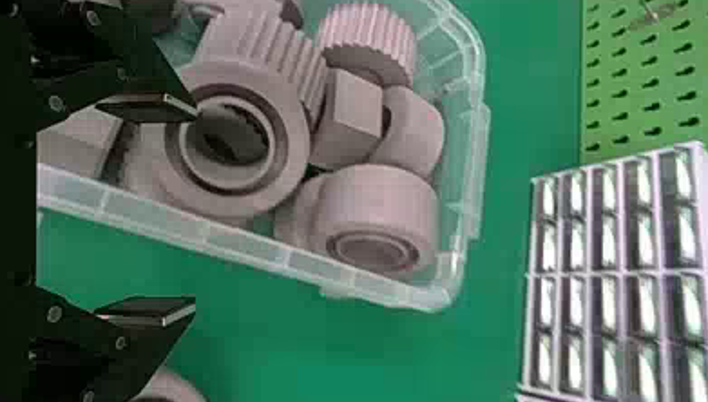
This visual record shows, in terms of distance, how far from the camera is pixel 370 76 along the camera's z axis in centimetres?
38.0

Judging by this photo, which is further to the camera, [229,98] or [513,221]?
[513,221]

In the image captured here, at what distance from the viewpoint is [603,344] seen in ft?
1.533

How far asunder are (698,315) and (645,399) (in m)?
0.107

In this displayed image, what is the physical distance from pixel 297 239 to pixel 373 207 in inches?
3.64

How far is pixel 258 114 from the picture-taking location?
0.775 ft

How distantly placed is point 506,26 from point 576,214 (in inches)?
14.14

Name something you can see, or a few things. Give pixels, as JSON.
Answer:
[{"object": "large ring", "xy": [290, 143]}]

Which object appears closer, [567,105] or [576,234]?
[576,234]

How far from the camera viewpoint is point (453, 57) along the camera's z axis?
39.7 cm

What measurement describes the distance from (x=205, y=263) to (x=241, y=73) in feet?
0.593

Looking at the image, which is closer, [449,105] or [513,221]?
[449,105]

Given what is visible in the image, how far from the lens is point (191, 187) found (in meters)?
0.243

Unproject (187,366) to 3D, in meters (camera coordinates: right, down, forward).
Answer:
(-0.135, 0.135, 0.316)

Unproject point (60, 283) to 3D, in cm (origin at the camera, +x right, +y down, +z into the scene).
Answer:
(-21.1, 6.0, 28.3)

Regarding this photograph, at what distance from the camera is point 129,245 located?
31.1 cm

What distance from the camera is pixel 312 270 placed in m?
0.238

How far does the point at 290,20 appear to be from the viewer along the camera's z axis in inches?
13.26
